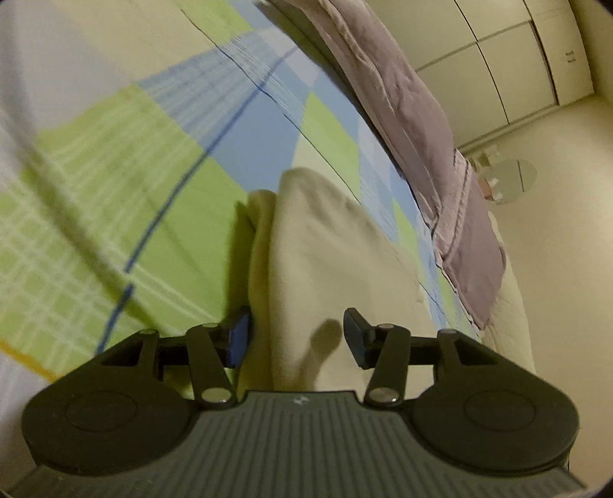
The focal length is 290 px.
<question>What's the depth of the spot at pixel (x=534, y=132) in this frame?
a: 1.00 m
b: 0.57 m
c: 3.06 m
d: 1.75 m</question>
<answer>d</answer>
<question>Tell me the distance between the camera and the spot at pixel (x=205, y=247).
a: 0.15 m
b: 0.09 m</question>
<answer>a</answer>
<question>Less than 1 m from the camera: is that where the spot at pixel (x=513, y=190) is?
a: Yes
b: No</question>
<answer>b</answer>
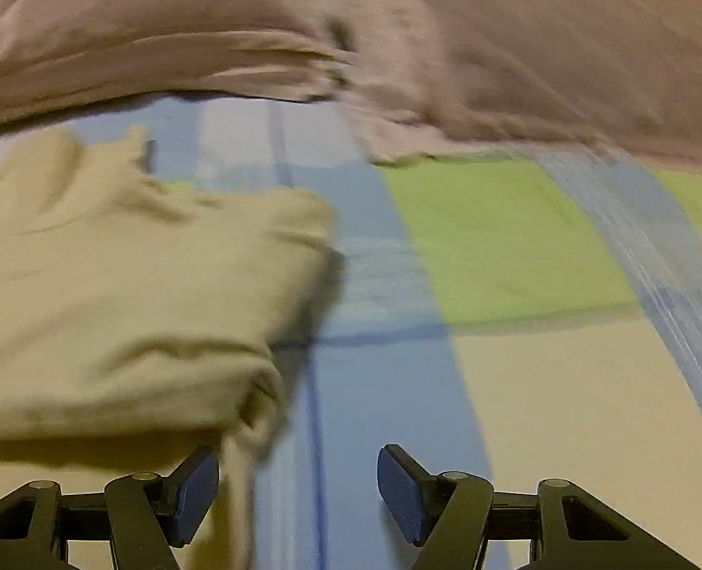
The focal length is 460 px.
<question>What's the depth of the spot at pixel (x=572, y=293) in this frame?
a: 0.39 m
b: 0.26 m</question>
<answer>b</answer>
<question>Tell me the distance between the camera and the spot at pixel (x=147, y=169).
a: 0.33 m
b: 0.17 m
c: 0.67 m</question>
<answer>a</answer>
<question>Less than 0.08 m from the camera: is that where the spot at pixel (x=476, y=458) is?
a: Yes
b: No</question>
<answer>b</answer>
